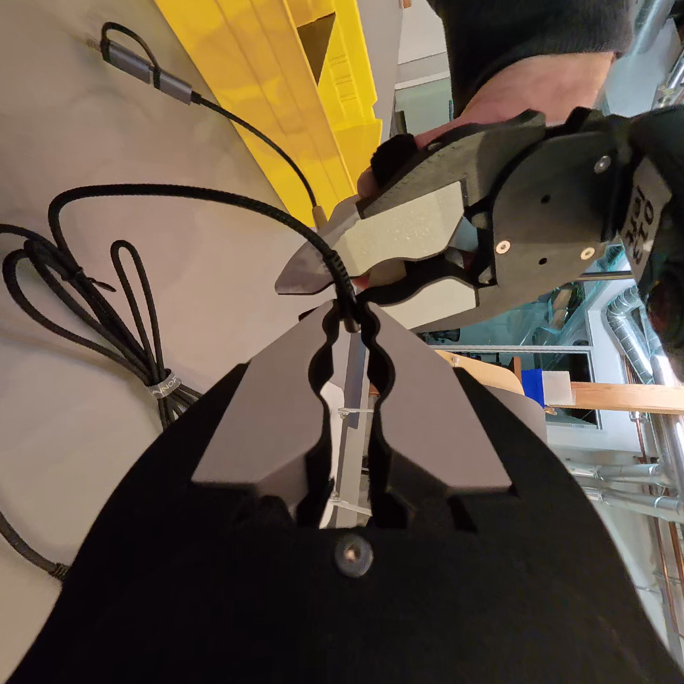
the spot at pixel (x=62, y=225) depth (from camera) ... 18.5 cm
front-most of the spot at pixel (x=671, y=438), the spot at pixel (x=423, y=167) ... the spot at pixel (x=423, y=167)
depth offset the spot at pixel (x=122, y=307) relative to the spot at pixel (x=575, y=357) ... -374.4 cm
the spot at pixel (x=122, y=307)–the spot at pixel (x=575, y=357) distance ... 487.8 cm
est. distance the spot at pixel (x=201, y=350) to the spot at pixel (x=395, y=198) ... 22.5 cm
